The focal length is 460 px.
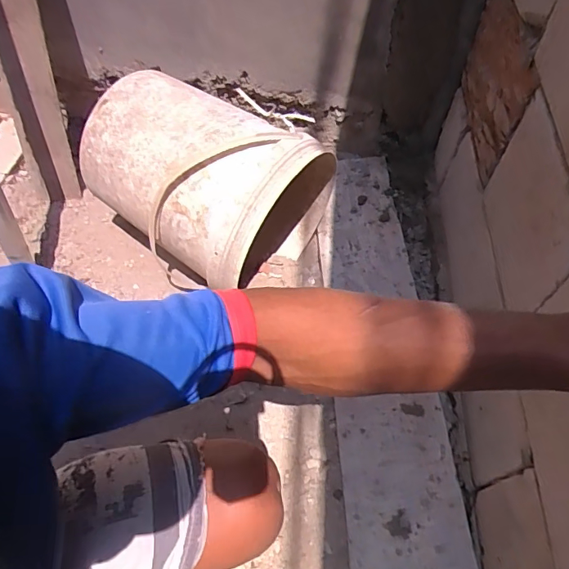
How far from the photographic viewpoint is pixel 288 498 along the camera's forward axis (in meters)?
0.701

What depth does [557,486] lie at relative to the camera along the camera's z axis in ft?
1.621

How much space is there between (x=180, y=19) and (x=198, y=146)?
0.512m

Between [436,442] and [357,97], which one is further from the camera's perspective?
[357,97]

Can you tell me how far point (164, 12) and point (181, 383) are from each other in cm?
101.4

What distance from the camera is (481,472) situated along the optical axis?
0.679 m

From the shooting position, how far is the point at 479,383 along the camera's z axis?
295 millimetres

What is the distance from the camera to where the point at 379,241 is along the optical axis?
0.938 meters

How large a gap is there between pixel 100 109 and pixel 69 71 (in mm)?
412

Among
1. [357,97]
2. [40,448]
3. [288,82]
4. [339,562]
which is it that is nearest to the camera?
[40,448]

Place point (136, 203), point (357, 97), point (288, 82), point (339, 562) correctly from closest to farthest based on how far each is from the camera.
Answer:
1. point (339, 562)
2. point (136, 203)
3. point (357, 97)
4. point (288, 82)

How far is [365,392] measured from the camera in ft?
1.068

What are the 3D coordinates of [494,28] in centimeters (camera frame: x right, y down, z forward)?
(33.6, -41.1, 74.0)

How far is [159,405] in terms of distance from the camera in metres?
0.310

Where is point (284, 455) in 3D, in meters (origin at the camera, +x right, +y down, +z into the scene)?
(-0.001, 0.275, 0.743)

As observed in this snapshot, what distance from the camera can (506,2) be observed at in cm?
70.8

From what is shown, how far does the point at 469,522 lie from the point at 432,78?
0.790 metres

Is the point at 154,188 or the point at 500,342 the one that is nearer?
the point at 500,342

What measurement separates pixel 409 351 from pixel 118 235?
2.711 ft

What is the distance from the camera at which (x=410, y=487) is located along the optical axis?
0.699m

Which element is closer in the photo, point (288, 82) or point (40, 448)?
point (40, 448)

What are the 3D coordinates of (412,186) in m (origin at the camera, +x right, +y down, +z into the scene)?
(0.304, -0.232, 1.096)

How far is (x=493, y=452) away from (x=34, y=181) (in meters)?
1.053
